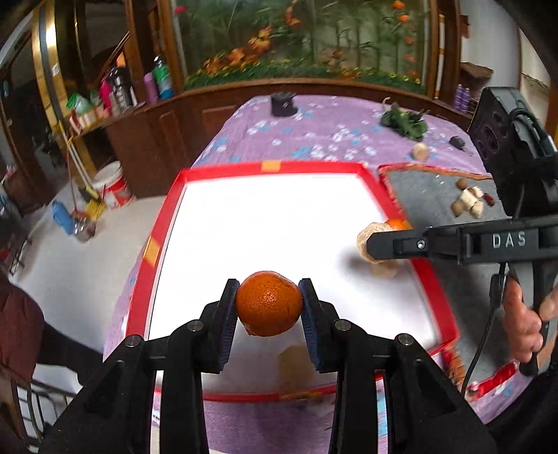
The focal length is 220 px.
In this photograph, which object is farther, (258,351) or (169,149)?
(169,149)

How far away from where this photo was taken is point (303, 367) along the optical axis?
12.9cm

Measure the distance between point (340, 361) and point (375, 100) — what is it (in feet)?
5.097

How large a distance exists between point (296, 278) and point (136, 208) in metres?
1.762

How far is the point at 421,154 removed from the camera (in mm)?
327

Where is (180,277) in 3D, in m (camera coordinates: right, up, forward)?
(-0.082, -0.046, 0.189)

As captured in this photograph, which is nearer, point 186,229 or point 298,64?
point 186,229

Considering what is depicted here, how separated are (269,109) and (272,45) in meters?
0.899

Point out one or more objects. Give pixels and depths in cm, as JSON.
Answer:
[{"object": "chunk", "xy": [370, 232], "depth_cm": 14.3}, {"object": "grey felt mat", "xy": [419, 196], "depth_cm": 25.8}]

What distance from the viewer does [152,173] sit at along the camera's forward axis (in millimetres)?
1438

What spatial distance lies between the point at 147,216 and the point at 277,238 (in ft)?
5.081

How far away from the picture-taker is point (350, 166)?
284 mm

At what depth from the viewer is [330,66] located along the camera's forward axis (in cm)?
106.2

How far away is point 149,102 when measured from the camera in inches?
43.97

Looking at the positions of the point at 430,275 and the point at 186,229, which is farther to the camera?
the point at 186,229

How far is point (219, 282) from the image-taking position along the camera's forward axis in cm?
18.6

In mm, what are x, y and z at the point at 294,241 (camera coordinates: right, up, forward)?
(27, -13, 215)

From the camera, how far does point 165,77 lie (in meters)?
1.027
